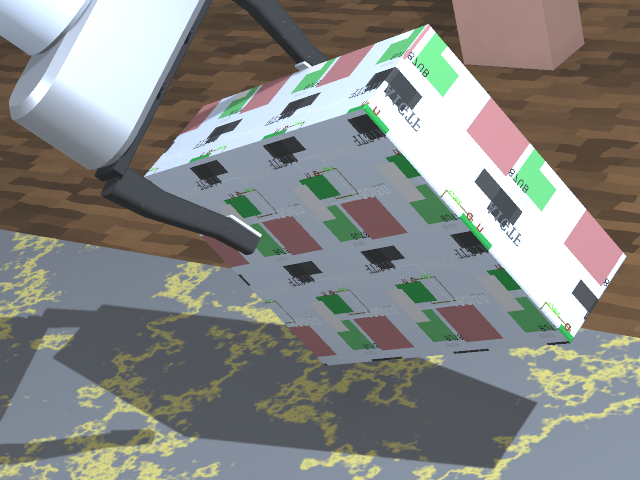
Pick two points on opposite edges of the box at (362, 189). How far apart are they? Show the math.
Real size ≈ 19.2 cm
Endpoints: (271, 82), (499, 349)
Size in the image = √((499 − 271)² + (349 − 82)²) = 351 px
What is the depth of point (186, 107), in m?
3.358
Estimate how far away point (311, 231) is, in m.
0.922
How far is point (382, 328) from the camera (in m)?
0.960
